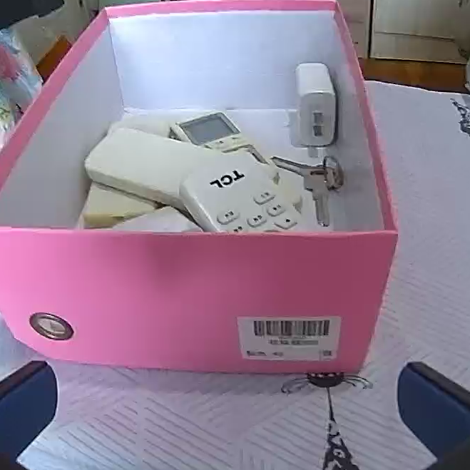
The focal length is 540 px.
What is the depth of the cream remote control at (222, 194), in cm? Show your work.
True size ≈ 6.4 cm
Edges: (181, 195), (284, 193)
Size in the image = √((284 − 181)² + (195 − 193)²) = 103 px
Distance = focal length × true size / size in the image = 540 × 6.4 / 103 = 33.6 cm
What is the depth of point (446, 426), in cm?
10.0
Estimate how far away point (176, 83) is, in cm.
48.0
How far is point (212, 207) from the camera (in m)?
0.32
